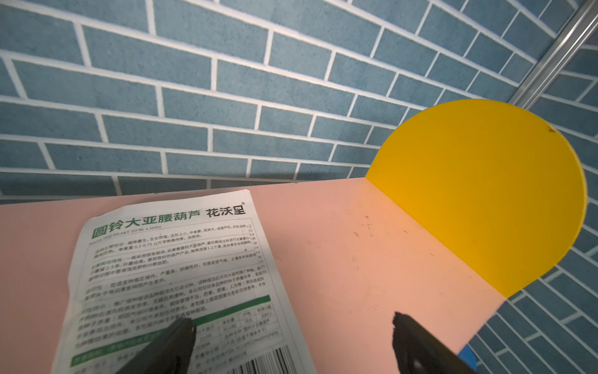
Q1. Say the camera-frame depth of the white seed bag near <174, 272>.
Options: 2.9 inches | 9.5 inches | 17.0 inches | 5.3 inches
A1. 5.3 inches

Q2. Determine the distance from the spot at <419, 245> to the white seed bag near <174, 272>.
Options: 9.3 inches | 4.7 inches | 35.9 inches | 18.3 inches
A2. 9.3 inches

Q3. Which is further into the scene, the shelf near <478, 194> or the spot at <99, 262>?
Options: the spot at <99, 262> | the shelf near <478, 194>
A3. the shelf near <478, 194>

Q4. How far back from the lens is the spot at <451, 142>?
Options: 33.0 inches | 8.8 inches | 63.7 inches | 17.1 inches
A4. 8.8 inches

